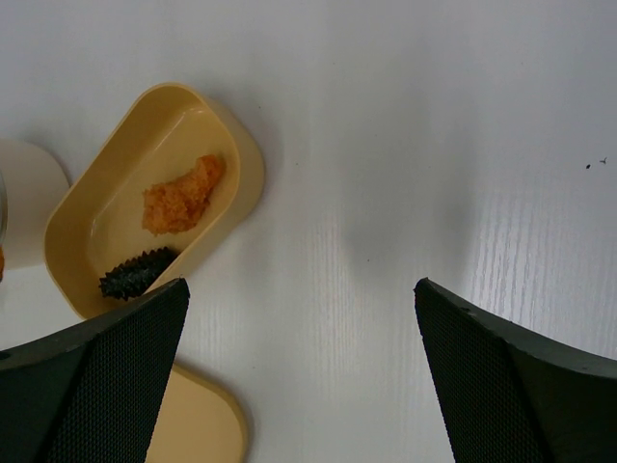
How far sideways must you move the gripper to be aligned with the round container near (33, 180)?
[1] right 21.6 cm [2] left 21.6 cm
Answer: 2
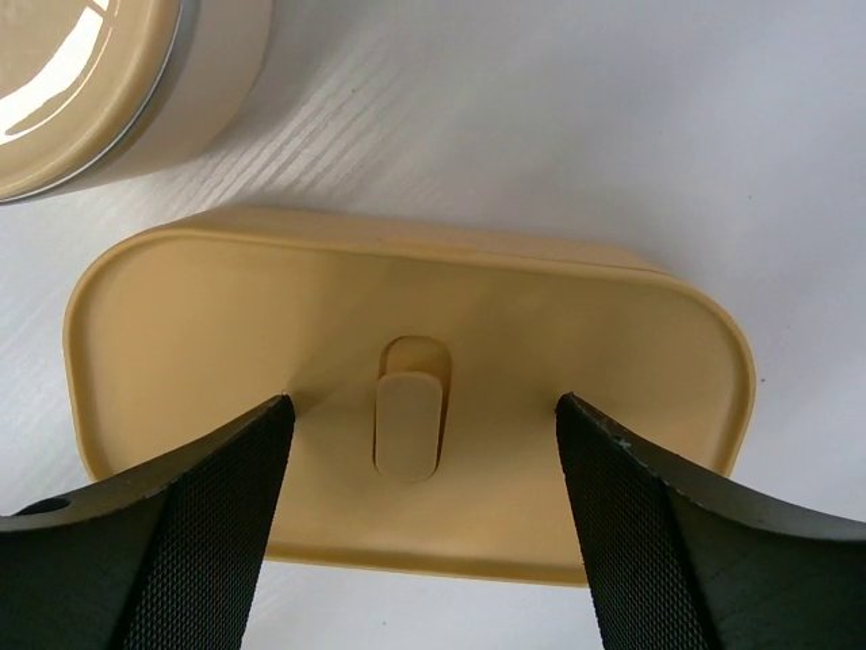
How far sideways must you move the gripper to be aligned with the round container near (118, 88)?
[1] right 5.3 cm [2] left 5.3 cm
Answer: 2
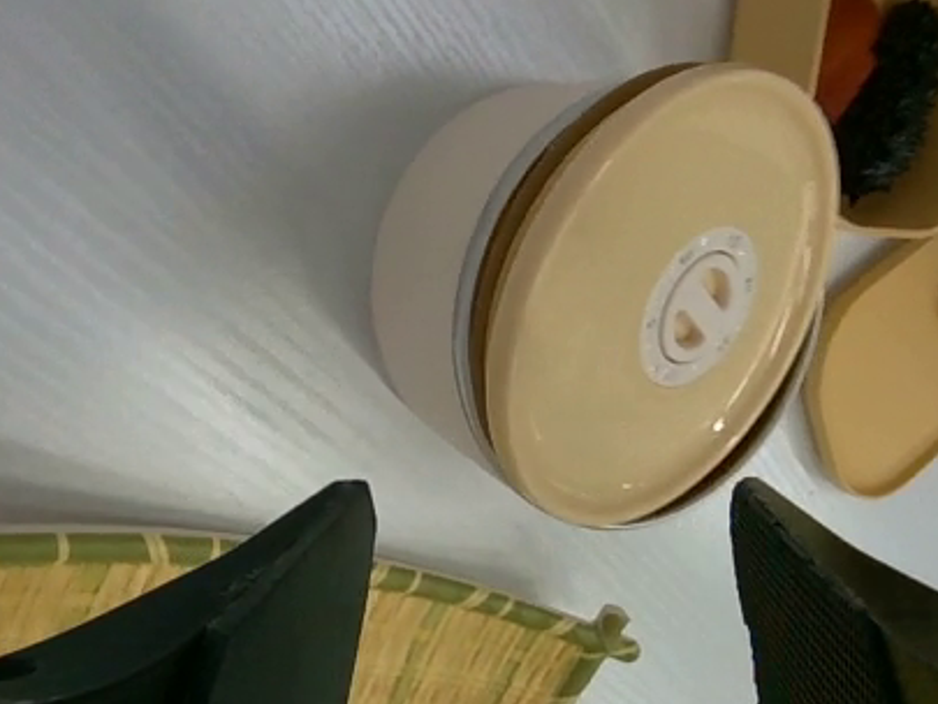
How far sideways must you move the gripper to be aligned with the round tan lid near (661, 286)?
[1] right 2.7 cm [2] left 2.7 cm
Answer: 1
